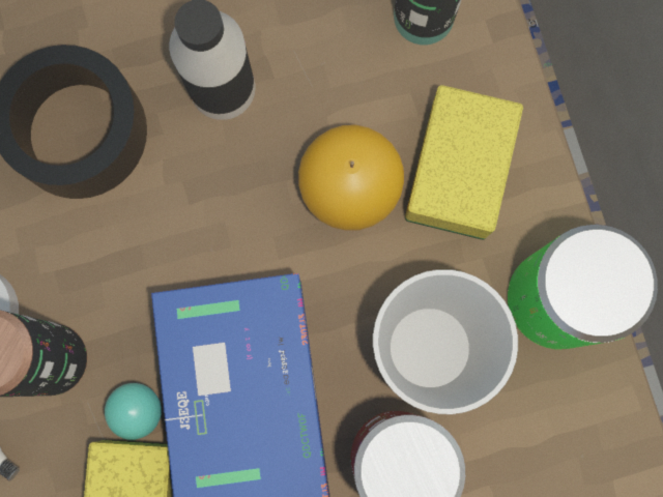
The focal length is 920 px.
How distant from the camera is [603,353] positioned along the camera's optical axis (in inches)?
26.70

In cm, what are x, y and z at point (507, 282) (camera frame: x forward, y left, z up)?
(68.6, -13.0, -2.5)

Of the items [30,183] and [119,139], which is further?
[30,183]

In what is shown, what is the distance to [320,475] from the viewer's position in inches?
23.82

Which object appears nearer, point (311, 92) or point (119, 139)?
point (119, 139)

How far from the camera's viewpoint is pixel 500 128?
0.662 m

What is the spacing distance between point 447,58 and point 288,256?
0.196 metres

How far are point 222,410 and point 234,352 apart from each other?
0.129 ft

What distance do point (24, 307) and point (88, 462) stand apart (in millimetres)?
133

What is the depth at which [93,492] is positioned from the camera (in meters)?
0.626

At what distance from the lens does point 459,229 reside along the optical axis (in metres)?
0.672

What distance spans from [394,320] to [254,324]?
100 mm

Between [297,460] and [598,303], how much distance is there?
0.711 feet

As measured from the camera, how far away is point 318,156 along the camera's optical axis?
636mm

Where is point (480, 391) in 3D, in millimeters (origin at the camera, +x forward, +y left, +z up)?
(594, -95, -92)

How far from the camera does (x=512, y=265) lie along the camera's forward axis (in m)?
0.688

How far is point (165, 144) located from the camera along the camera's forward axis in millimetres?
703

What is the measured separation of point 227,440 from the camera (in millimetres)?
609

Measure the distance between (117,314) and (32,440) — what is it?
11.0cm

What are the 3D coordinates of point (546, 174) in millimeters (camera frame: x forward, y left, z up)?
(698, -162, 56)
